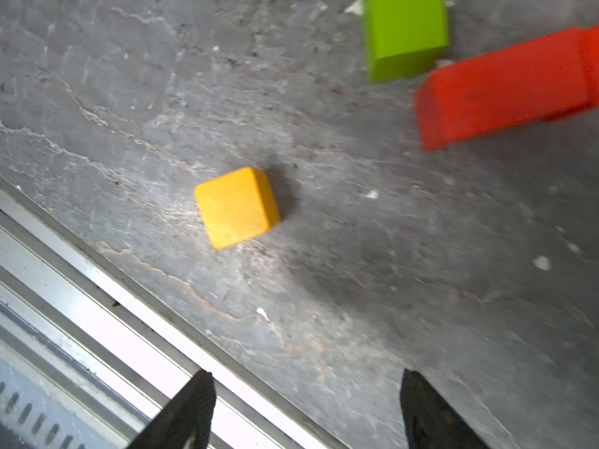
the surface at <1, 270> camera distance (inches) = 7
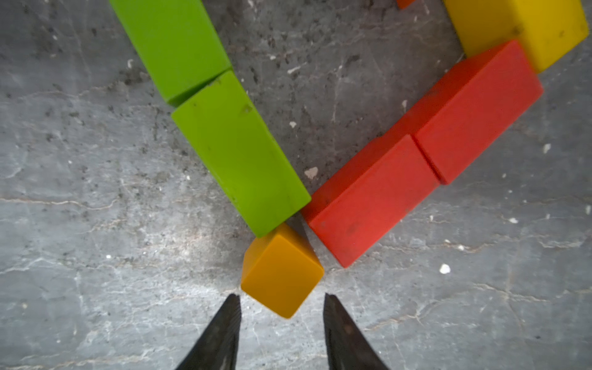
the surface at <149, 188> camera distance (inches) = 4
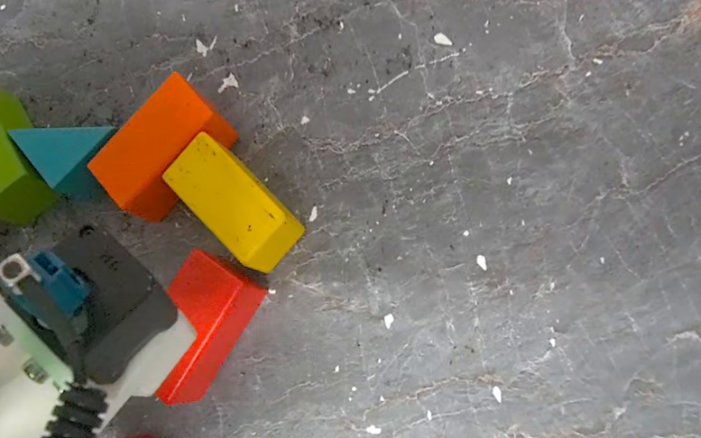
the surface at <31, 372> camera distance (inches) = 7
